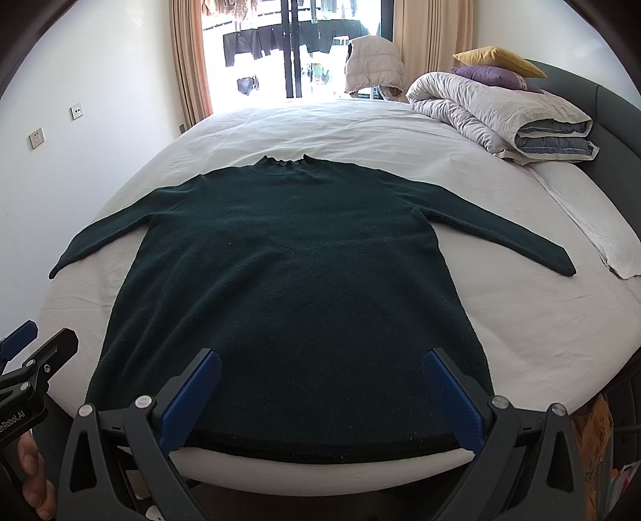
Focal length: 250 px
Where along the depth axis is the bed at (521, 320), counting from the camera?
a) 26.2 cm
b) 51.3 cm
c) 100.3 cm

a

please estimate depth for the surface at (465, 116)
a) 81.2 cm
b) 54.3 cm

a

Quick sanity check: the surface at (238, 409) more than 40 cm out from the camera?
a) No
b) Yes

a

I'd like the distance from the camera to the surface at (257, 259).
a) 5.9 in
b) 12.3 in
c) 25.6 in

b

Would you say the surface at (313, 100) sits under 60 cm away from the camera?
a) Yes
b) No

b

